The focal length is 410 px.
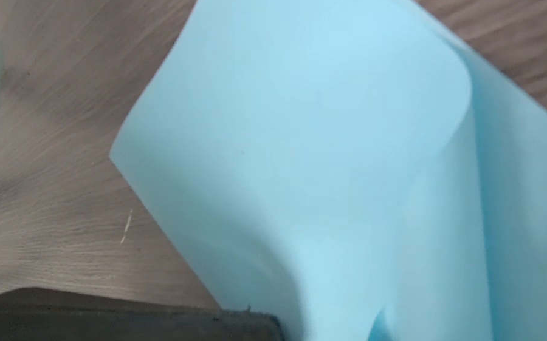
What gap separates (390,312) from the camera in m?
0.082

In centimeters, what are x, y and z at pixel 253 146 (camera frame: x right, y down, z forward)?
(-0.4, -0.6, 11.5)

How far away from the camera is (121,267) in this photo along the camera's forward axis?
201 millimetres

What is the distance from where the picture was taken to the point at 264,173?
112 millimetres

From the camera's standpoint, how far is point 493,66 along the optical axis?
6.4cm

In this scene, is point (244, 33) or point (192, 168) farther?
point (192, 168)

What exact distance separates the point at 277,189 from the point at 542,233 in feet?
0.215

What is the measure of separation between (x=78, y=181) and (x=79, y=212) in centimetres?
1.6

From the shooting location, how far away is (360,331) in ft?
0.296

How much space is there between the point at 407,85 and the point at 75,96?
0.198 m

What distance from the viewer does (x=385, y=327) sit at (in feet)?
0.271

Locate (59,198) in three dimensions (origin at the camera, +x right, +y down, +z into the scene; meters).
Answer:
(-0.116, 0.015, 0.265)

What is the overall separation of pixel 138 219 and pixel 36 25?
0.157 meters

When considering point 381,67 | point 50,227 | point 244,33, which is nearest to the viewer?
point 381,67

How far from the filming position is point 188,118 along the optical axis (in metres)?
0.143

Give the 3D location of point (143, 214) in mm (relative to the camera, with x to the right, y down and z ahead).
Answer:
(-49, 17, 179)

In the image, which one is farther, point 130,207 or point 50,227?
point 50,227

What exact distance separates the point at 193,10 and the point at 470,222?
0.351ft

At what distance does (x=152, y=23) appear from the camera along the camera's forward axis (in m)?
0.163

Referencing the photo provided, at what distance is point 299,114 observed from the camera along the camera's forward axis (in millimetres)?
100

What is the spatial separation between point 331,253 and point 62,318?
0.054m

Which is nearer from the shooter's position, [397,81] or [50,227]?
[397,81]

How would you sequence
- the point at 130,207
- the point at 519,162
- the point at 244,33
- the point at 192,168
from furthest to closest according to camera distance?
the point at 130,207 > the point at 192,168 > the point at 244,33 > the point at 519,162
